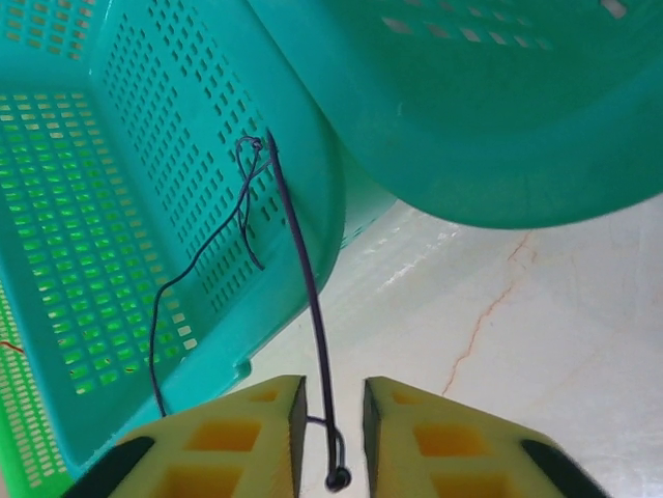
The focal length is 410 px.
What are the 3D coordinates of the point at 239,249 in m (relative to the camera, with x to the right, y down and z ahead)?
(-0.058, 0.000, 0.262)

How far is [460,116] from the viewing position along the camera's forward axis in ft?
0.223

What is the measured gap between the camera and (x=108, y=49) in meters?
0.333

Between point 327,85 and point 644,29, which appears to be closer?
point 327,85

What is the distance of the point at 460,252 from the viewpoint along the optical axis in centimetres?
17.0

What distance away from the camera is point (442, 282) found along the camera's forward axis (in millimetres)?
177

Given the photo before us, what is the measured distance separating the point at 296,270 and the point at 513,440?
0.165 ft

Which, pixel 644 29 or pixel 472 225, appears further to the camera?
pixel 644 29

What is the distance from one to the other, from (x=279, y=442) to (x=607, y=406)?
136 millimetres

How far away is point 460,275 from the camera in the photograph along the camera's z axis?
0.172 metres

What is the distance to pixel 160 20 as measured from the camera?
0.279m

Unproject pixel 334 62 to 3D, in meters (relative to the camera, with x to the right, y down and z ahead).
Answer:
(0.001, -0.033, 0.072)

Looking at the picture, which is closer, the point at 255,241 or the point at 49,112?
the point at 255,241

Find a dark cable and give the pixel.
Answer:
[300,249]

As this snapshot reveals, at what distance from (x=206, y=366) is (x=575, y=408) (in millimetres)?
134

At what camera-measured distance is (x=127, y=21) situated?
0.306 meters

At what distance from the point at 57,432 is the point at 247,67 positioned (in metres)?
0.245

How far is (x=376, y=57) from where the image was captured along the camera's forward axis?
0.229ft
